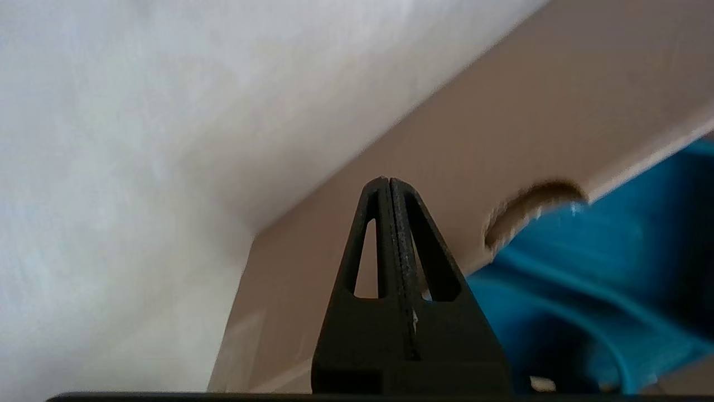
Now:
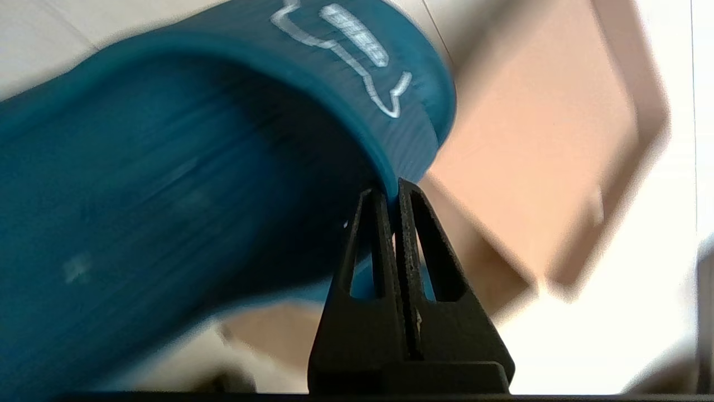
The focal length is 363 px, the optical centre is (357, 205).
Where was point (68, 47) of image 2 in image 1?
out of view
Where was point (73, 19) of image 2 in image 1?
out of view
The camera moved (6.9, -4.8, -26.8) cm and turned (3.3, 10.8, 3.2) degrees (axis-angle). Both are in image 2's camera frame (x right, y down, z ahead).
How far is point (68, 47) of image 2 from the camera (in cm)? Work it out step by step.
Same point in image 1: out of view, so can't triangulate
Estimated depth ≈ 37.3 cm
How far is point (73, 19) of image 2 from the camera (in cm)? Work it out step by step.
Same point in image 1: out of view, so can't triangulate
Estimated depth ≈ 36.6 cm
